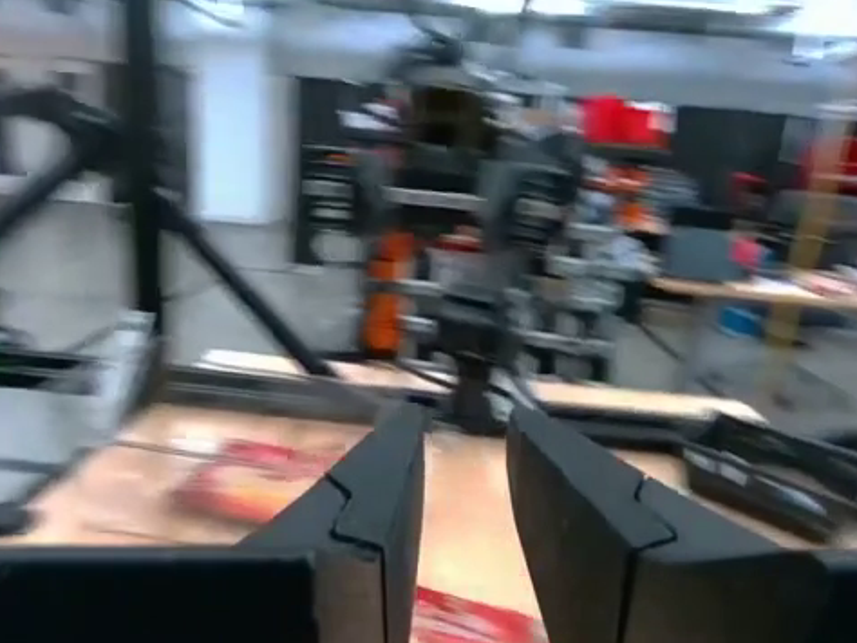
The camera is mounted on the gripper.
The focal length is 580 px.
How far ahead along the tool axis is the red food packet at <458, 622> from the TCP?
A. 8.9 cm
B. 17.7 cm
B
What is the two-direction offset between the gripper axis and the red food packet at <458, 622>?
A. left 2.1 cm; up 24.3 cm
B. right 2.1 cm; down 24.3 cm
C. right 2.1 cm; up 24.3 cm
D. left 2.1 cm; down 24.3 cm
B
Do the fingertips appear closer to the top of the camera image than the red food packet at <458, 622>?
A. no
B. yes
B
